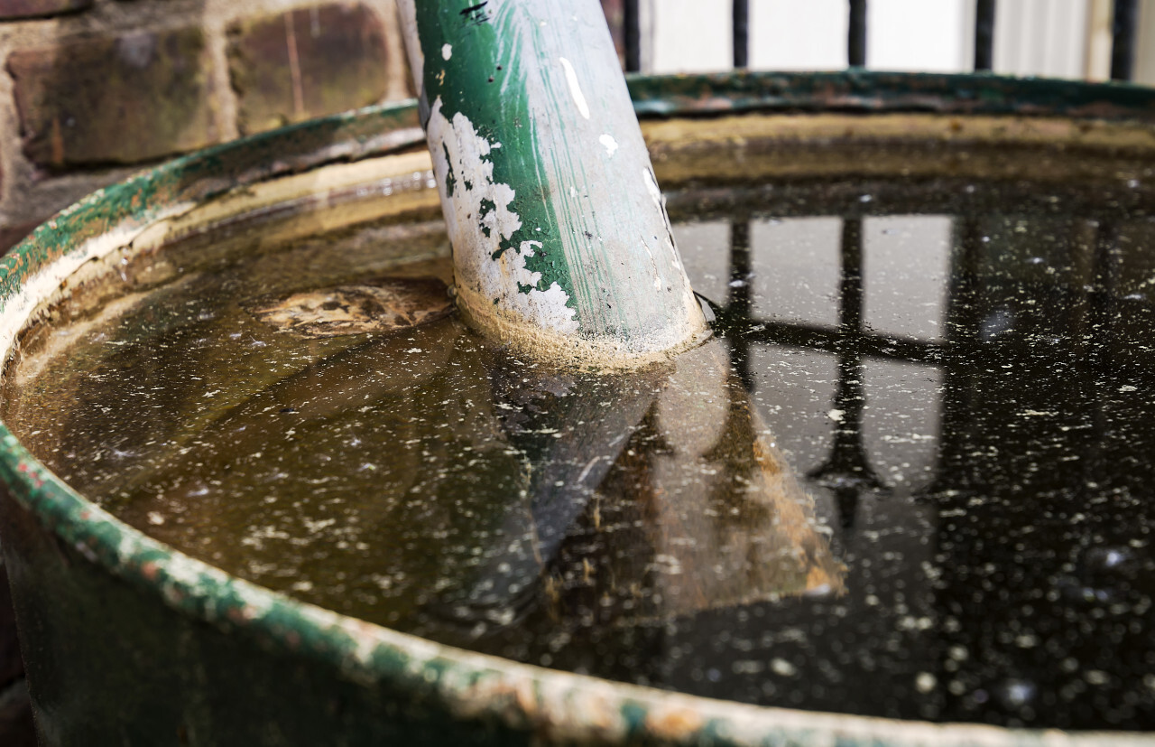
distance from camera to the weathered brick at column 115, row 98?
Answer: Around 1.711 m
